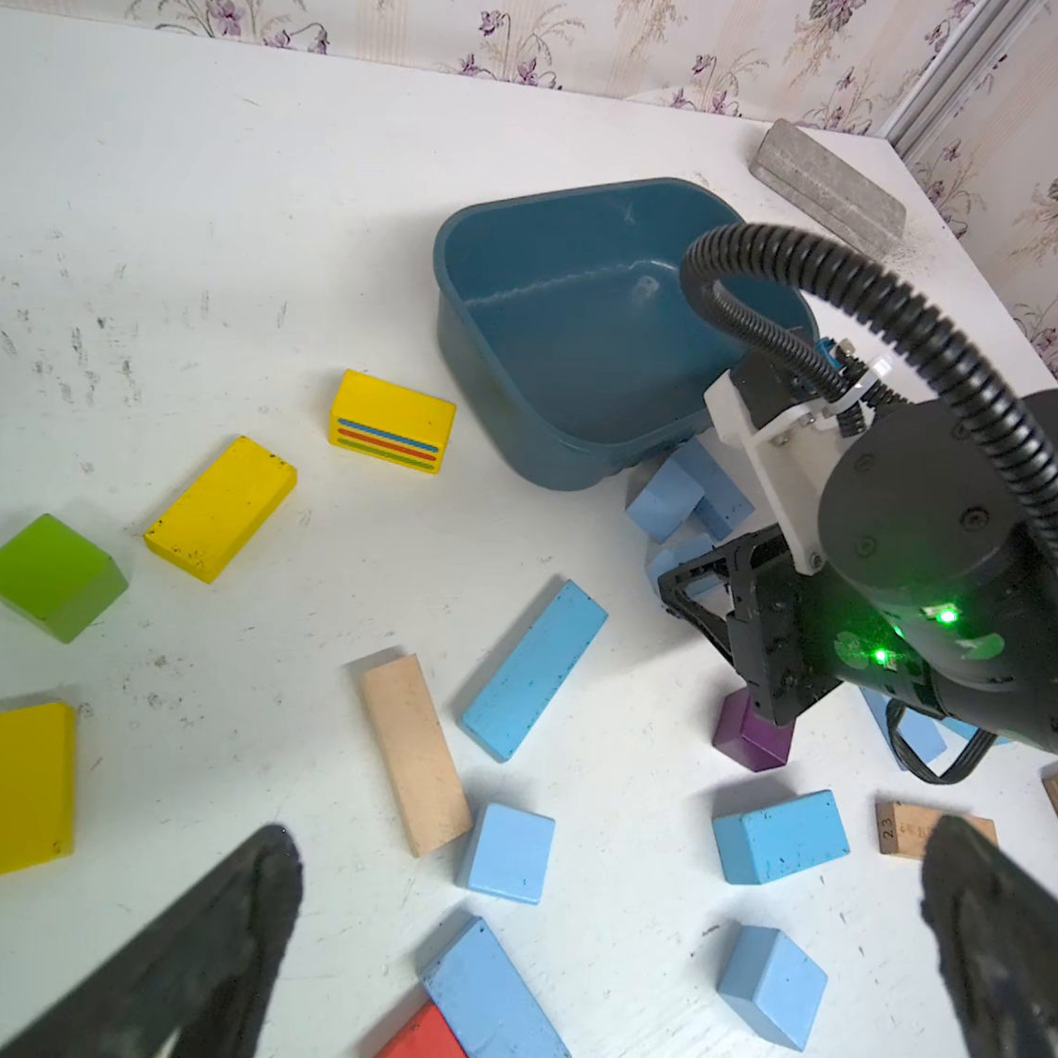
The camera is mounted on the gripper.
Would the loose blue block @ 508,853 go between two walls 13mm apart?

nope

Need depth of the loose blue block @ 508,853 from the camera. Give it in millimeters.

255mm

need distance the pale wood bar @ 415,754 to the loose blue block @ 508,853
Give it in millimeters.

55mm

